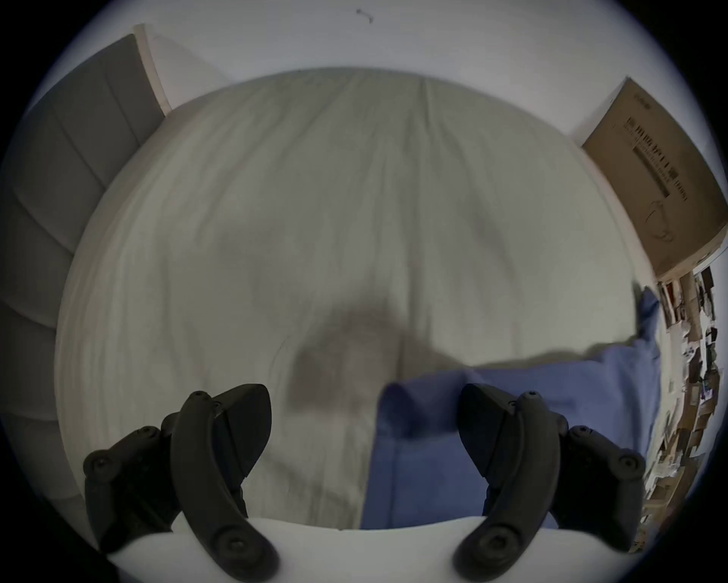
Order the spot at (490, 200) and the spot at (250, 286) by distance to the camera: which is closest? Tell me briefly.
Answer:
Should be the spot at (250, 286).
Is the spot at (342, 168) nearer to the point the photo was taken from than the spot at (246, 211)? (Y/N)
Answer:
N
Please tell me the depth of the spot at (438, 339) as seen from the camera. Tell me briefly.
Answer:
Roughly 0.129 m.
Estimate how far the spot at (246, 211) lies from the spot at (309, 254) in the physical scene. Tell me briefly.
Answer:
Somewhere around 0.074 m.
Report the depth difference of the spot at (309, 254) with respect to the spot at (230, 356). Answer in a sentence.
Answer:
That's about 0.029 m.
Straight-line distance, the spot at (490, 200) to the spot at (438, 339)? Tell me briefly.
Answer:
approx 0.156 m
